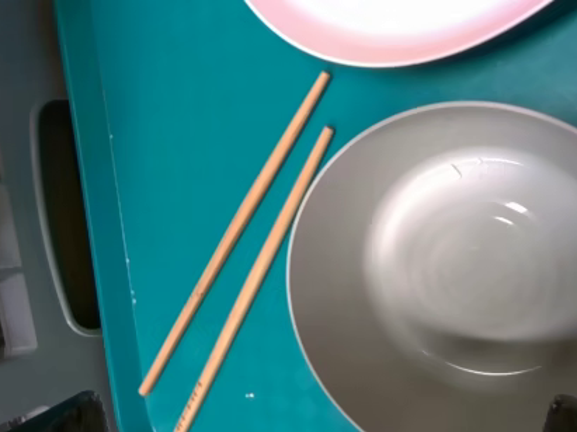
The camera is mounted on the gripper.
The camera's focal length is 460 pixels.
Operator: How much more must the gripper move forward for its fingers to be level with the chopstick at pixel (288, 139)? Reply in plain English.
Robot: About 143 mm.
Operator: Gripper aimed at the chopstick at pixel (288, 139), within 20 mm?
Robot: nope
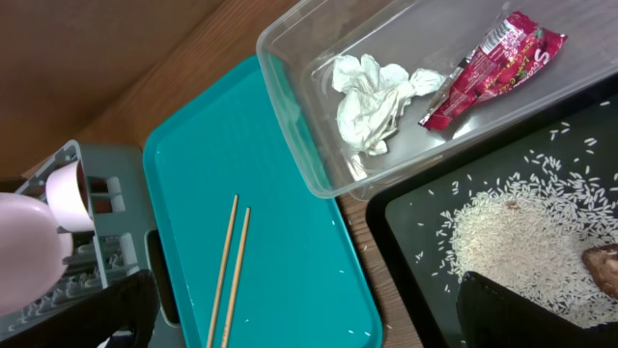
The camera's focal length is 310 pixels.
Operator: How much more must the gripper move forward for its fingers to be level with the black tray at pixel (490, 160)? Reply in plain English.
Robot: About 211 mm.
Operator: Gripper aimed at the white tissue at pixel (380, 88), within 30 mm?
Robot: nope
